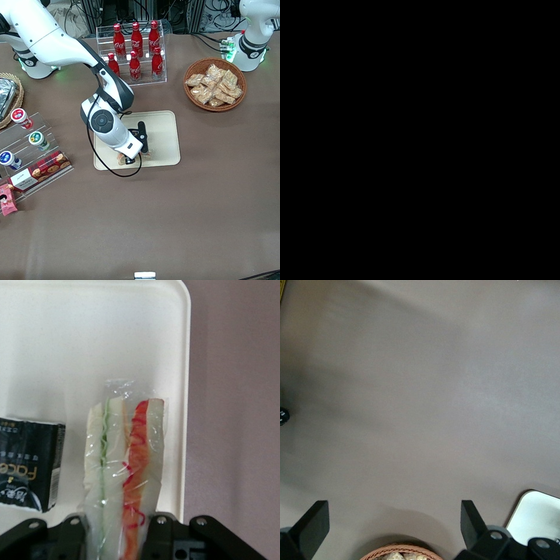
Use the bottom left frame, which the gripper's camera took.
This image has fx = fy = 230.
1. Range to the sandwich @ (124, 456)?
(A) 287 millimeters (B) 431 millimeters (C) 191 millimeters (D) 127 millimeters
D
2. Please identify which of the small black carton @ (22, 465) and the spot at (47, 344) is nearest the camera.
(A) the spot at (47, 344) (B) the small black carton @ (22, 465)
B
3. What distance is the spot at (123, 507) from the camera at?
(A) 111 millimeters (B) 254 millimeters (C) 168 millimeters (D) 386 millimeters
A
